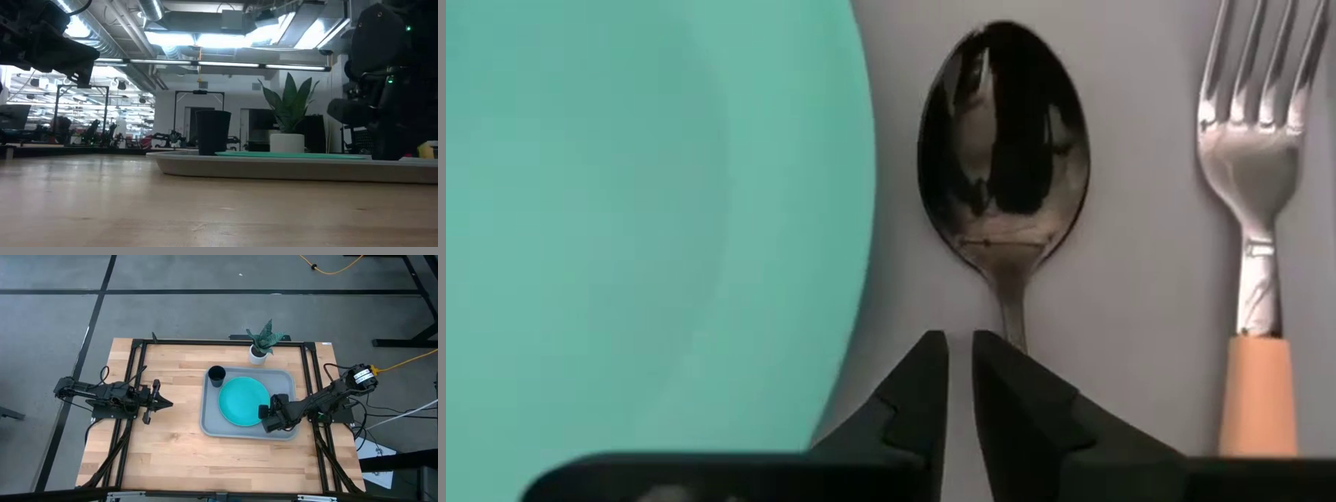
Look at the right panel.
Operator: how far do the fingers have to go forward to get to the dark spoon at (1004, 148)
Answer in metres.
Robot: 0.011
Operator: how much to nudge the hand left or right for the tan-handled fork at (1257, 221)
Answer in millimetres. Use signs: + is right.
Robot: 64
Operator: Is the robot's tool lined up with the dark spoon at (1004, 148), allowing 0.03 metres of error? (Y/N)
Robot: N.
